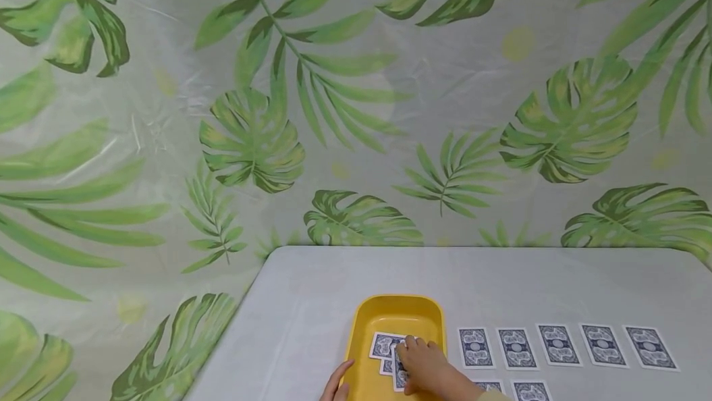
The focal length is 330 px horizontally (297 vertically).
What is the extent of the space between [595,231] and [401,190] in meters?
0.454

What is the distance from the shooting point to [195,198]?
0.603 m

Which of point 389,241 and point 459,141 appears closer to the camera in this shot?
point 459,141

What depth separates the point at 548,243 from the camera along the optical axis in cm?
74.2

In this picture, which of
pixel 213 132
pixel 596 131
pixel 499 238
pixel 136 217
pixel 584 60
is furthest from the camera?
pixel 499 238

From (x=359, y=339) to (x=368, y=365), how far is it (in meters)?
0.057

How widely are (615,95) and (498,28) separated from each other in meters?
0.236

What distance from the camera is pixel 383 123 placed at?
2.050 ft

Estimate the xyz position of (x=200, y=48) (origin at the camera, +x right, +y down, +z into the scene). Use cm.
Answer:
(-26.1, -28.4, 57.3)

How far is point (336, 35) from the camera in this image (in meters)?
0.551

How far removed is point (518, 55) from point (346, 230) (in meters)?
0.551

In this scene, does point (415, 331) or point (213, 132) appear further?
point (213, 132)

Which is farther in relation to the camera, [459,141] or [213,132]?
[213,132]

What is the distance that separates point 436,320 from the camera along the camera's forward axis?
1.988 ft

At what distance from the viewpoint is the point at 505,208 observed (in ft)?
2.318

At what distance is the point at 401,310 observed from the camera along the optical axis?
0.618 m

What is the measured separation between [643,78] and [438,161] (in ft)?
1.158

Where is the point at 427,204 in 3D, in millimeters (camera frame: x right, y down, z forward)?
(162, 10, 728)

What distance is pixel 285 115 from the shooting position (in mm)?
658

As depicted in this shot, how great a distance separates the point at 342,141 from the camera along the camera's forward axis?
0.674 m

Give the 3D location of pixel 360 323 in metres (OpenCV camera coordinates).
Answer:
(0.009, 0.267, 0.635)

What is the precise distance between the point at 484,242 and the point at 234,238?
22.66 inches

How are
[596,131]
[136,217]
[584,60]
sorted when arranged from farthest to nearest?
[596,131] > [584,60] > [136,217]
